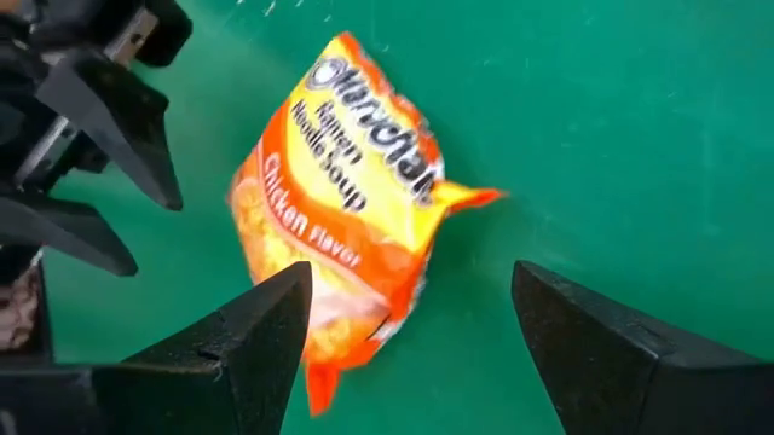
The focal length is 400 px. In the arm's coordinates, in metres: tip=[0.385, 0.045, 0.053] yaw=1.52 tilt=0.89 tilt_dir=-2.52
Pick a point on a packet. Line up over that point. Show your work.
Packet: pixel (352, 236)
Spot straight below the gripper: (496, 299)
Error right in the picture ≈ -0.032 m
Error up in the picture ≈ 0.019 m
Picture right, in the arm's axes = (cos(yaw), sin(yaw)) = (cos(1.52), sin(1.52)) = (0.051, 0.999)
Picture up, in the arm's axes = (-sin(yaw), cos(yaw)) = (-0.999, 0.051)
Move = error right × picture right + error up × picture up = -0.032 × (0.051, 0.999) + 0.019 × (-0.999, 0.051) = (-0.021, -0.031) m
New position = tip + move = (0.385, 0.045) + (-0.021, -0.031) = (0.364, 0.014) m
Distance to move = √((-0.021)² + (-0.031)²) = 0.037 m
Lined up already (within 0.02 m)? 0.037 ≥ 0.02, so no
